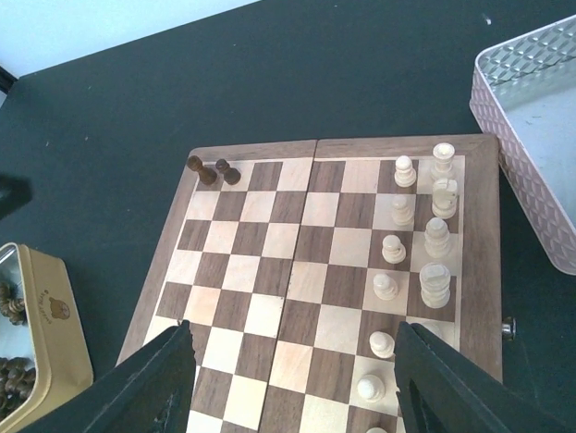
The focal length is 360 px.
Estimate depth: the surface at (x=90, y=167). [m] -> 0.481 metres
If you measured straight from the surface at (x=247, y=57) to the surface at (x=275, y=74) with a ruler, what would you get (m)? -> 0.062 metres
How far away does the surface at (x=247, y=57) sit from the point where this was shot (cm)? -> 46.0 centimetres
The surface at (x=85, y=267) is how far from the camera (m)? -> 0.404 metres
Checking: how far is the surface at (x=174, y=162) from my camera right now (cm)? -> 42.3 centimetres
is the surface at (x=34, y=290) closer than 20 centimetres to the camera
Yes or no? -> No
